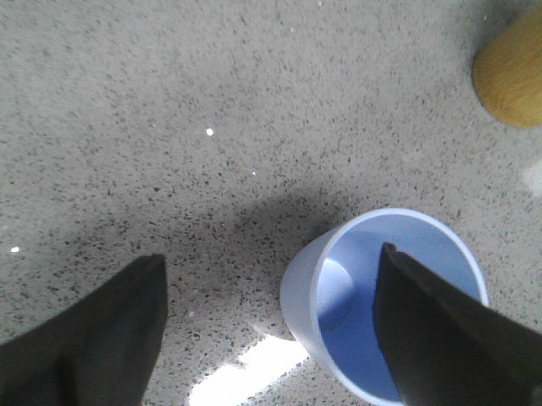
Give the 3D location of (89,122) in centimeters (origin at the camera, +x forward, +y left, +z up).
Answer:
(26.2, 11.4, 3.9)

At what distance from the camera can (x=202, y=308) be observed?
250 mm

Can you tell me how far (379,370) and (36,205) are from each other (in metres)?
0.21

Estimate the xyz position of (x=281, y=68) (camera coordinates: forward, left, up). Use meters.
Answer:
(0.301, -0.007, 0.084)

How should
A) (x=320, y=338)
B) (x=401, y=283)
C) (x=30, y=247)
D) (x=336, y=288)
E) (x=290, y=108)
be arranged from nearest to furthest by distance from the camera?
(x=401, y=283) < (x=320, y=338) < (x=30, y=247) < (x=336, y=288) < (x=290, y=108)

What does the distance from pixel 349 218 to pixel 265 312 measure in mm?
84

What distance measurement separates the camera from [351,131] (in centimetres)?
30.1

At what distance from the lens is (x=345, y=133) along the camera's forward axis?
0.30 metres

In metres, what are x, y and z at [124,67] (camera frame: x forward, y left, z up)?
(0.276, 0.097, 0.077)

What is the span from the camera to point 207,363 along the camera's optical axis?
0.24 meters

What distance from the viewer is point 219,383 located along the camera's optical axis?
24.3 cm

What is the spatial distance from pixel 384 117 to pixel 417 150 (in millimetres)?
35

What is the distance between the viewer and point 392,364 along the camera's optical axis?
10.4cm

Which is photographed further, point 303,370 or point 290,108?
point 290,108

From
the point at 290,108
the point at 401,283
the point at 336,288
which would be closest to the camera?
the point at 401,283

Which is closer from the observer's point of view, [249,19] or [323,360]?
[323,360]

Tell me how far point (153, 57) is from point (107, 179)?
0.293 ft

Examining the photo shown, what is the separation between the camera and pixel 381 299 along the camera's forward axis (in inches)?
4.38

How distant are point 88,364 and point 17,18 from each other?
0.27 metres

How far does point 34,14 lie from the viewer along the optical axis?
0.888 feet

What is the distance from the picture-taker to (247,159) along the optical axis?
27.9 centimetres

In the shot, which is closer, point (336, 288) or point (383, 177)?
point (336, 288)

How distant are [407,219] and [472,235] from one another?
148mm
